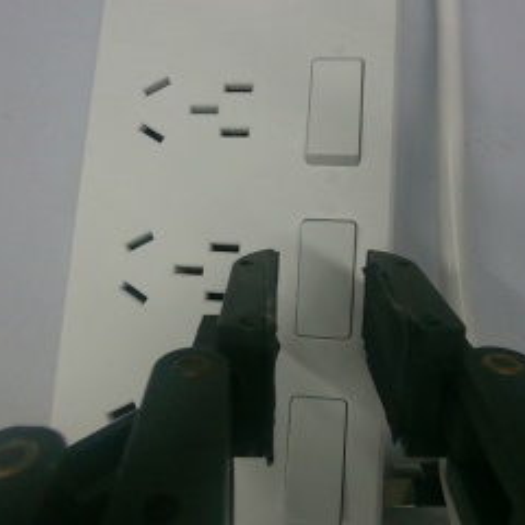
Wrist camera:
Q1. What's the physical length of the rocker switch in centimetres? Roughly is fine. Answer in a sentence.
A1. The longest visible dimension of the rocker switch is 3cm.

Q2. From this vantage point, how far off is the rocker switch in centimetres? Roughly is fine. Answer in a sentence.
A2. The rocker switch sits 12cm from the camera.

